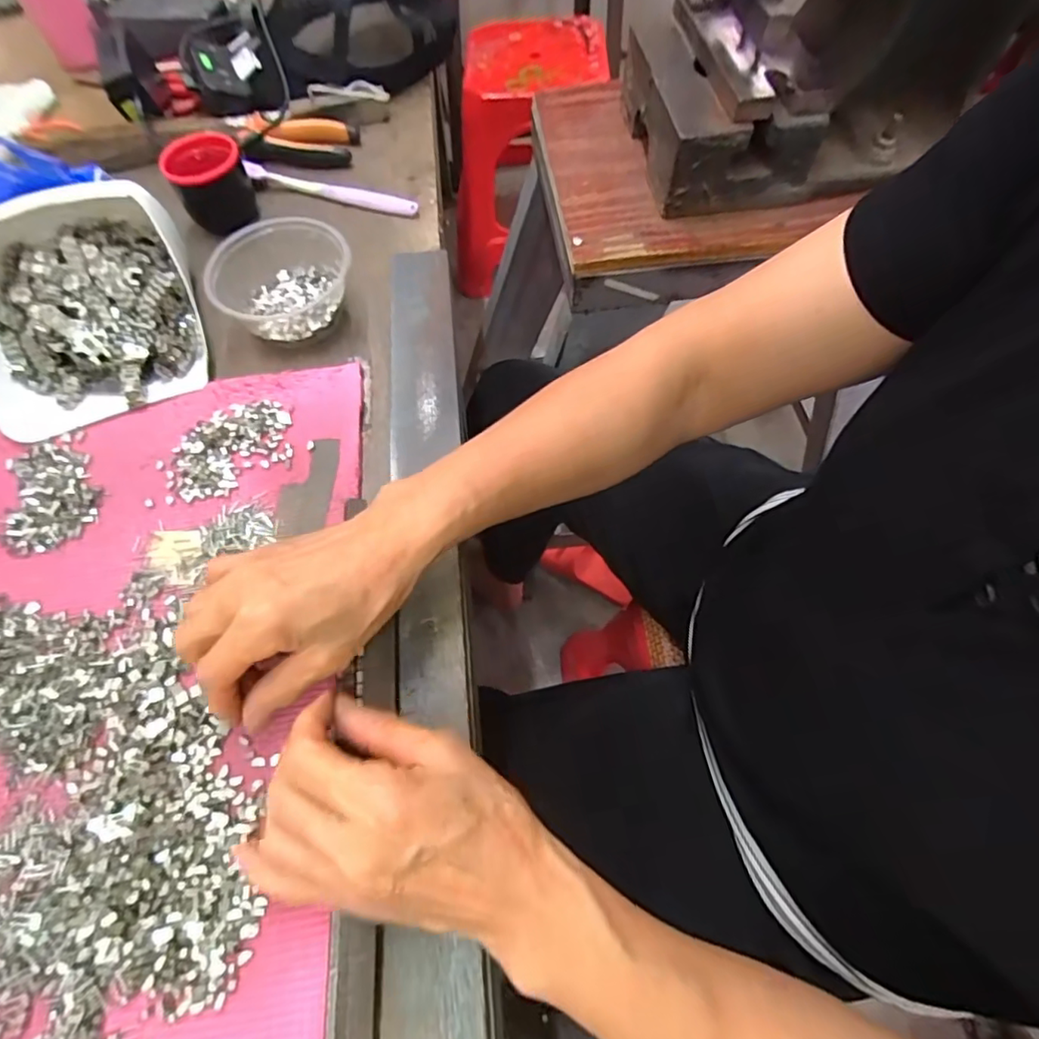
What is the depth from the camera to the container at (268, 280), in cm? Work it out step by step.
Opposite edges: (202, 278), (348, 278)
Physical size across the line of sight ~ 11.6 cm
Apparent size = 348 - 202 = 146 px
Focal length ~ 580 px
Distance from the camera = focal length * physical size / apparent size = 580 * 11.6 / 146 = 46.1 cm
